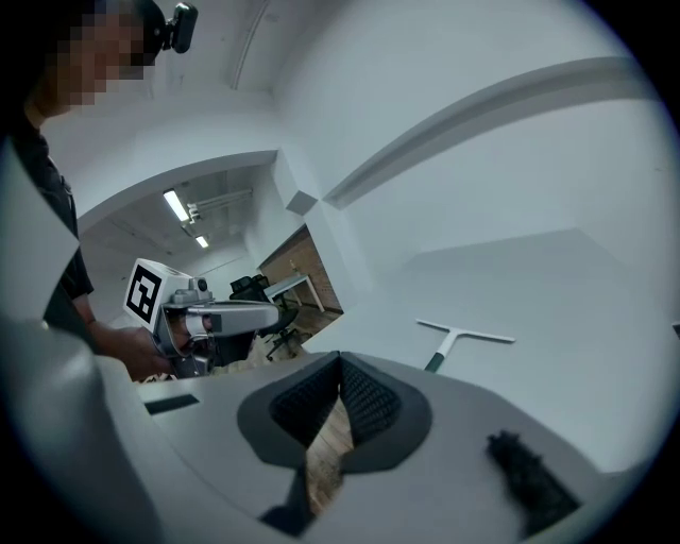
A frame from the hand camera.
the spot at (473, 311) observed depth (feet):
1.2
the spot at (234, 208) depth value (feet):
11.6
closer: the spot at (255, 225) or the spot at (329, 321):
spot at (329, 321)
